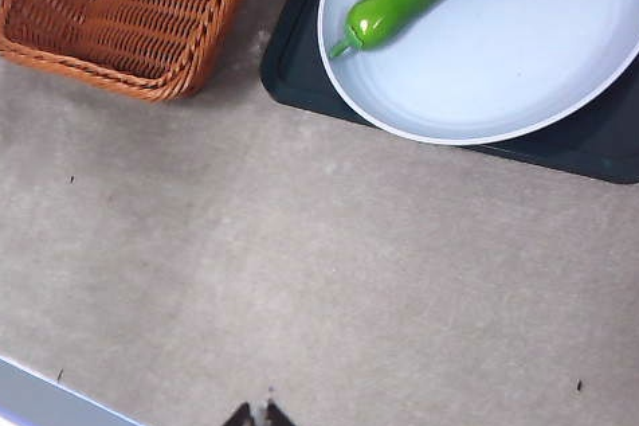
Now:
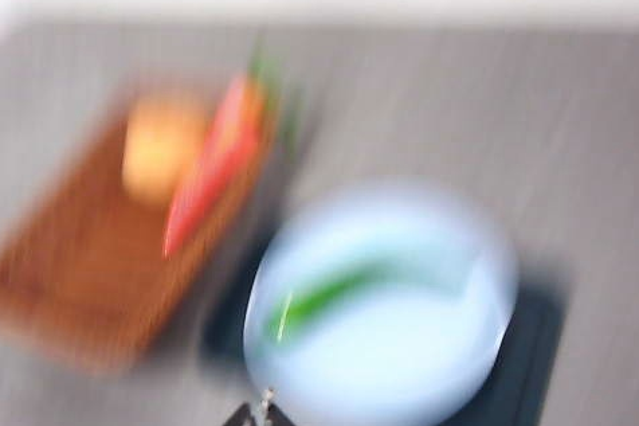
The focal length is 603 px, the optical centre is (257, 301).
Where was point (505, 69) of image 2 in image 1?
out of view
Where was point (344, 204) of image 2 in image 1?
out of view
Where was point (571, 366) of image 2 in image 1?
out of view
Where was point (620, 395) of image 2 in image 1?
out of view
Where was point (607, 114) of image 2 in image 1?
out of view
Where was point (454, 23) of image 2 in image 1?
out of view
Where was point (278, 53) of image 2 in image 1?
out of view
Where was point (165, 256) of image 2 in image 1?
out of view
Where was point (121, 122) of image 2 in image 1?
out of view
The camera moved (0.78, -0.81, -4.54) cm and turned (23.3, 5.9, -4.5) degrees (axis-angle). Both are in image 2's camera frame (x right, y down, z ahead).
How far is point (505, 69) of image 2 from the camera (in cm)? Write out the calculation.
Same point in image 1: out of view, so can't triangulate
Depth ≈ 62.3 cm
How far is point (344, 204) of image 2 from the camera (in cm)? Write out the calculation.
Same point in image 1: out of view, so can't triangulate
Depth ≈ 57.3 cm
